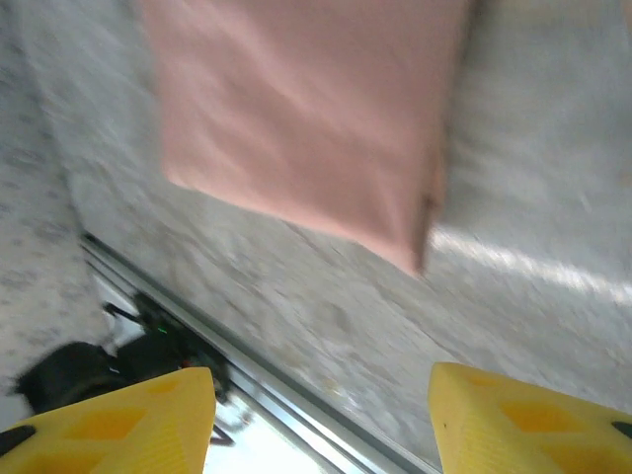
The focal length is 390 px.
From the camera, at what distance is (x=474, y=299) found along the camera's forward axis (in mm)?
173

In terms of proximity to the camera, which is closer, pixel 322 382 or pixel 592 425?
pixel 592 425

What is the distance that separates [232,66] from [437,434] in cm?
17.4

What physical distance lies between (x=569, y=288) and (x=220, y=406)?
414mm

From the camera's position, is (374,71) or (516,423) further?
(374,71)

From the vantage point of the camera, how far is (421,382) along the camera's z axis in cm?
21.5

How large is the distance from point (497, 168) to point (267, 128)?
0.101 m

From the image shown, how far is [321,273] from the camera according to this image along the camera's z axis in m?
0.240

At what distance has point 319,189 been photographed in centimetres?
16.3

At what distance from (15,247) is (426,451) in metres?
0.639

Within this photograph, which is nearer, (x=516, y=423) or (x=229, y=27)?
(x=516, y=423)

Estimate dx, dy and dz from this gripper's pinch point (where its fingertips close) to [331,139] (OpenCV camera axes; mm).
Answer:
(5, -75, 62)

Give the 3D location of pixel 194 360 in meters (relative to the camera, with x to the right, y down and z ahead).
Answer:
(-0.138, 0.138, 0.429)

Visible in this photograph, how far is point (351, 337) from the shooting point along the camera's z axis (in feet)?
0.797

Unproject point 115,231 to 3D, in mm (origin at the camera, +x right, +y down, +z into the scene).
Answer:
(-259, -8, 490)

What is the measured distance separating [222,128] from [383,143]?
0.323 ft

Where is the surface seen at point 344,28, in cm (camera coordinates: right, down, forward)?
(1.0, -8.0, 14.6)

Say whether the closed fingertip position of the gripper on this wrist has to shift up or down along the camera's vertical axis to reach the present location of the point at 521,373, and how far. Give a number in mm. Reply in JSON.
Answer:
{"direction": "down", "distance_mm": 25}

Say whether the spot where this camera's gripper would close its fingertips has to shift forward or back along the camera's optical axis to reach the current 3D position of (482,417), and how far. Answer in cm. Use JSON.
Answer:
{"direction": "back", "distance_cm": 2.7}

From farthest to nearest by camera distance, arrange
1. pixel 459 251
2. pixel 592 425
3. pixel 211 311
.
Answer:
pixel 211 311 > pixel 459 251 > pixel 592 425

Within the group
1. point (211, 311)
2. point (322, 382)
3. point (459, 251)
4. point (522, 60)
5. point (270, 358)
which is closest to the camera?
point (522, 60)

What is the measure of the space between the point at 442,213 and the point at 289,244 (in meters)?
0.111

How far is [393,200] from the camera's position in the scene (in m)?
0.143

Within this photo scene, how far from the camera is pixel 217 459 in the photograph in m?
0.554

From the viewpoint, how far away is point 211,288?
0.356 m

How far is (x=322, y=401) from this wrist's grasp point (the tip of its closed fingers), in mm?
222

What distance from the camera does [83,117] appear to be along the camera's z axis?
42.3 centimetres
